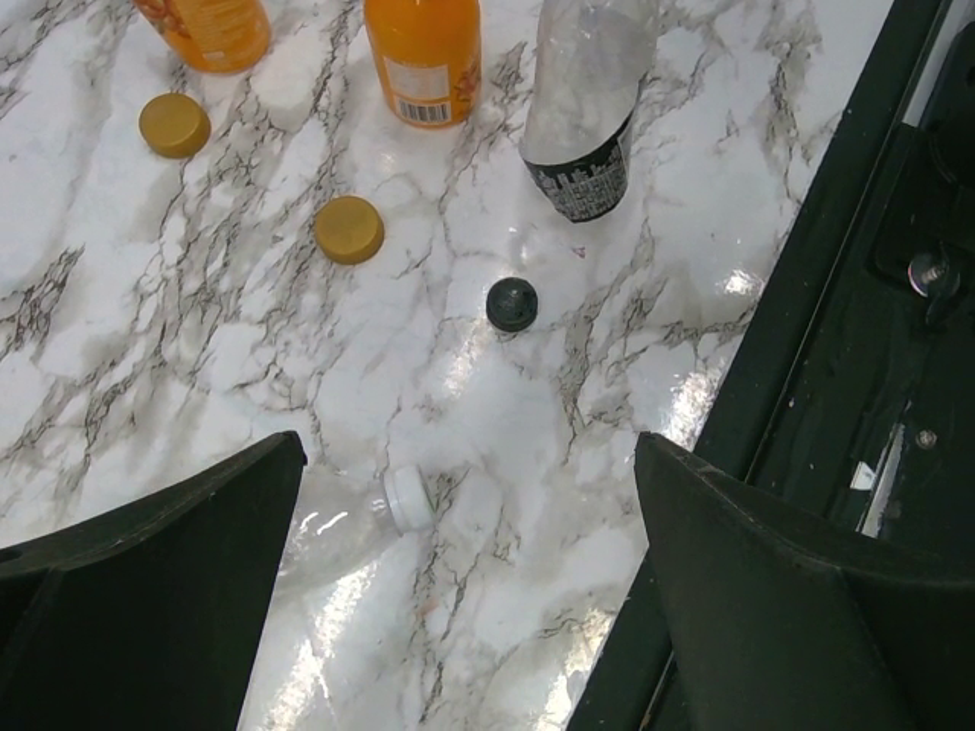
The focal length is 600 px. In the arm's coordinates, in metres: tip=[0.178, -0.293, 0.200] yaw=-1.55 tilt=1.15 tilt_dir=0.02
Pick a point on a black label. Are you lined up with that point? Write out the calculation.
Black label: at (584, 186)
Where the gripper would land, going straight down: (478, 498)
Gap right in the image: about 0.054 m
Gap up in the image: about 0.148 m
Image right, in the arm's axes = (cos(yaw), sin(yaw)) = (cos(-1.55), sin(-1.55)) = (0.021, -1.000)
Image up, in the arm's axes = (-sin(yaw), cos(yaw)) = (1.000, 0.021)
Move = gap right * image right + gap up * image up = 0.054 * (0.021, -1.000) + 0.148 * (1.000, 0.021) = (0.149, -0.051) m
Goal = tip + move = (0.178, -0.293) + (0.149, -0.051) = (0.327, -0.344) m
Length of the move = sqrt(0.149^2 + (-0.051)^2) = 0.157 m
Lined up (within 0.02 m)? 0.157 >= 0.02, so no
